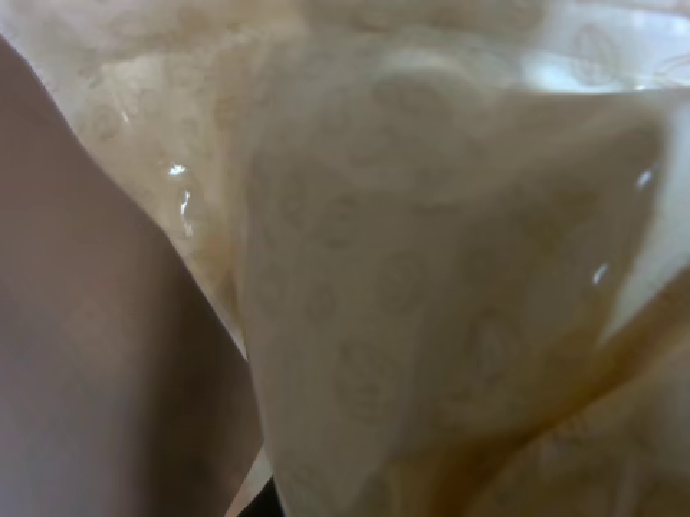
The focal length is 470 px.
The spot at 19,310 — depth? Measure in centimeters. The depth is 30.1 cm.
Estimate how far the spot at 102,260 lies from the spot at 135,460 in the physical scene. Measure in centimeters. Close to 13.7 cm.
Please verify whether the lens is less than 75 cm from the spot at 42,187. yep
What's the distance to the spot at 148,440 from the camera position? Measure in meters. The spot at 148,440 sits about 0.319 m away.
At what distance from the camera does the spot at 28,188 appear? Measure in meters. The depth is 0.322 m.
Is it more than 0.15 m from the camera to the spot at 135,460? yep
